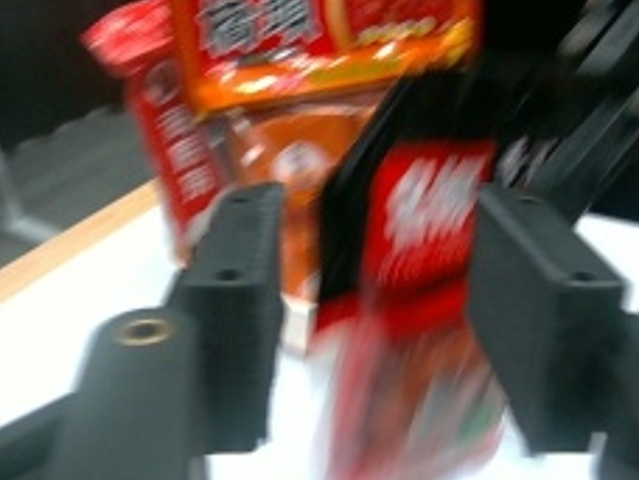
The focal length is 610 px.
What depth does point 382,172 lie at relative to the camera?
15.7 centimetres

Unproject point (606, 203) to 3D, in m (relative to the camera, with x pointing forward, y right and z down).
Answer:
(0.532, 0.255, -0.032)

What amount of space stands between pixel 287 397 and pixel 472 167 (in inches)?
9.50

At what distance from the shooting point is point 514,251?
0.092 meters

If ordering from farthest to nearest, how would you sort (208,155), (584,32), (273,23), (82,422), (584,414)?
(208,155) → (273,23) → (584,32) → (584,414) → (82,422)

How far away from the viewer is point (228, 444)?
0.291 ft

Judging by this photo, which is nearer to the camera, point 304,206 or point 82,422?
point 82,422

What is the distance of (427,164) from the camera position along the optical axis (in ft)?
0.528

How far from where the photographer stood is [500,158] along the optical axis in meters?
0.172

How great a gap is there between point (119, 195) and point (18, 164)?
0.544 metres

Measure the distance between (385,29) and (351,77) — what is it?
35 mm

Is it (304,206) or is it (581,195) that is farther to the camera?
(304,206)

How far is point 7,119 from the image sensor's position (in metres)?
2.283

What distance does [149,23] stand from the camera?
0.345m

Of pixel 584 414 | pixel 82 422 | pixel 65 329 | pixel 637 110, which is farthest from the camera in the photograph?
pixel 65 329

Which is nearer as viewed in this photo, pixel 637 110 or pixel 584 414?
pixel 584 414

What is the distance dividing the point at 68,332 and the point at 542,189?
1.202 feet

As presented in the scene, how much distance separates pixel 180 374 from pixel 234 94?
30.9cm

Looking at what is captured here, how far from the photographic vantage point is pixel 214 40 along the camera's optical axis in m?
0.350

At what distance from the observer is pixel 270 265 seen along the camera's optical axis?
0.090 m

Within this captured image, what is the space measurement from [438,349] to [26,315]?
1.233ft

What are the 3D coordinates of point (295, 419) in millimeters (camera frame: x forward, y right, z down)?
(354, -14, 105)

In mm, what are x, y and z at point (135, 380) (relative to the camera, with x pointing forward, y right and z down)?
(67, -20, 16)
